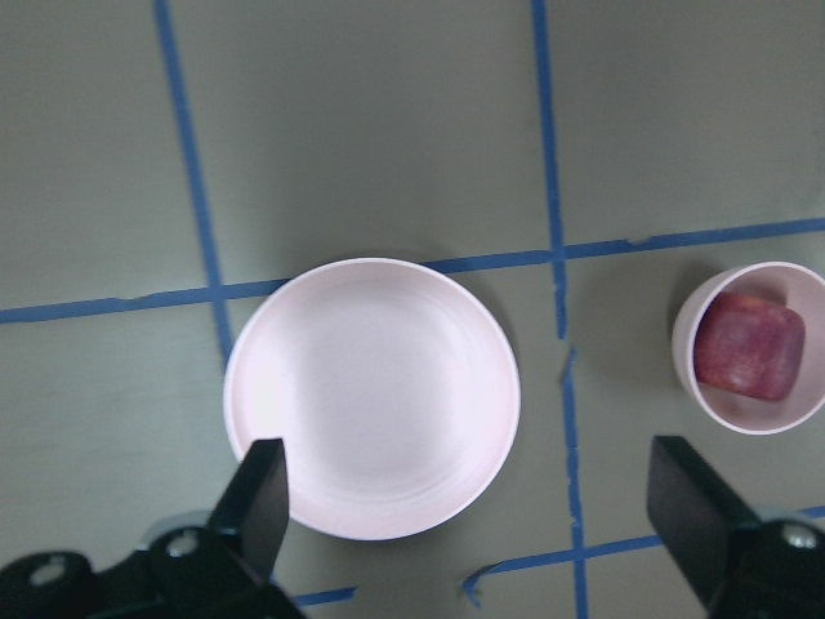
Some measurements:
Operator: Left or right of the claw is the plate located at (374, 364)?
Robot: The answer is left.
Operator: lateral offset of the apple from the end effector's fingertips. Use cm. Roughly is fine.
Robot: My estimate is 20 cm right.
Operator: How much do the fingers need to go left or right to get in line with the bowl located at (789, 284)? Use cm. Roughly is fine.
Robot: Roughly 24 cm right.
Operator: How far forward of the tool tip is the plate, along the tool axis? Use cm. Roughly is fine.
Robot: Looks like 26 cm.
